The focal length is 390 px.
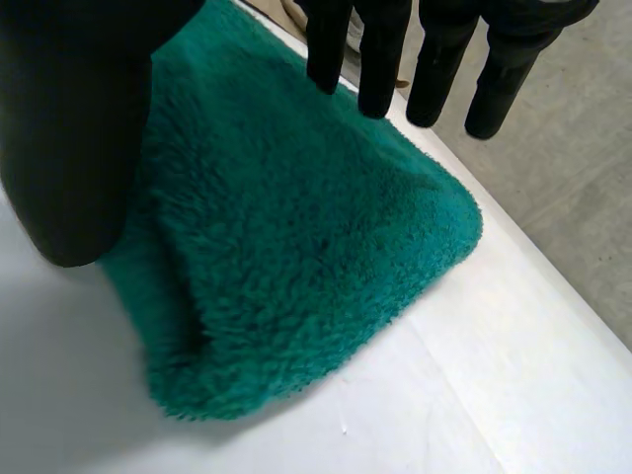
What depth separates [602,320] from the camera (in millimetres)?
573

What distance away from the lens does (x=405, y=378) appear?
0.514ft

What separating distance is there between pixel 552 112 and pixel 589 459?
0.585m

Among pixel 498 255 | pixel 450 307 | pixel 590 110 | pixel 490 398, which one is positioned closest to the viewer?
pixel 490 398

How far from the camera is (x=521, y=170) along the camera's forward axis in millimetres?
662

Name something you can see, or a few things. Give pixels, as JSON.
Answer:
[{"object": "fluffy green towel", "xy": [285, 247]}]

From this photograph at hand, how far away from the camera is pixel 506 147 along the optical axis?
0.680 meters

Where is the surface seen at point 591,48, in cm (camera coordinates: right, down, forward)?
(43.7, -29.1, 60.5)

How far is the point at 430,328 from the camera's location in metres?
0.197

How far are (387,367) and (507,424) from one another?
7.8 cm

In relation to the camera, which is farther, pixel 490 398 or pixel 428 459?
pixel 490 398

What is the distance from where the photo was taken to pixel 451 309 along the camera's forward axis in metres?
0.230

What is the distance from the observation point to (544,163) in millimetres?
639

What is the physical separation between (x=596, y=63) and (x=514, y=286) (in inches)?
18.76

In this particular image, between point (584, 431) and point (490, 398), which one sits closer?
point (490, 398)

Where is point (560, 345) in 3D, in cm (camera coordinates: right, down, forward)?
(20.8, 9.4, 32.4)

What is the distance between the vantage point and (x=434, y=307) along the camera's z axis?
0.215 metres

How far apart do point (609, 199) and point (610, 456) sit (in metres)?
0.473
